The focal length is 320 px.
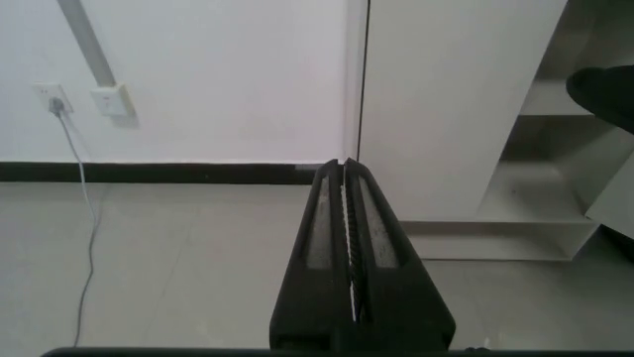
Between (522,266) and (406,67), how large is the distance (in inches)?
21.80

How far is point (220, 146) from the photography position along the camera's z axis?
2.668 feet

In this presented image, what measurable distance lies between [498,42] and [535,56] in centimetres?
5.5

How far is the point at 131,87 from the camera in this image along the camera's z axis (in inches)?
28.64

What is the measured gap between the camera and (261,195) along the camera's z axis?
0.840 meters

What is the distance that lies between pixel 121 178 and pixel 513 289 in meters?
0.991

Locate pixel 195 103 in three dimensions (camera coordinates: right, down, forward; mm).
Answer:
(-276, -183, 746)

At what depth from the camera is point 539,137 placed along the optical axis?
2.466ft

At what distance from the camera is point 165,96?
73.8cm

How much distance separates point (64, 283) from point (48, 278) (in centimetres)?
4.5

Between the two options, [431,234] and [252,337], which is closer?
[252,337]

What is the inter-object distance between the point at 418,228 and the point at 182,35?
0.661 m

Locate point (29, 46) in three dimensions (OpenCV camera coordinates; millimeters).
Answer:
(-607, -290, 681)

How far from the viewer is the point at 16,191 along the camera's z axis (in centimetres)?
87.8

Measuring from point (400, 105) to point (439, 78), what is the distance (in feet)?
0.200

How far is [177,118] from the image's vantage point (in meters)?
0.770

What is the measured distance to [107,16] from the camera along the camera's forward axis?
2.096ft

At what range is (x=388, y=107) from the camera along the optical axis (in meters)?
0.463

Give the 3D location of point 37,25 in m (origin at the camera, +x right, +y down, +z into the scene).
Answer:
(-0.567, -0.322, 0.654)

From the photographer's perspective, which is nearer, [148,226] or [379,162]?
[379,162]
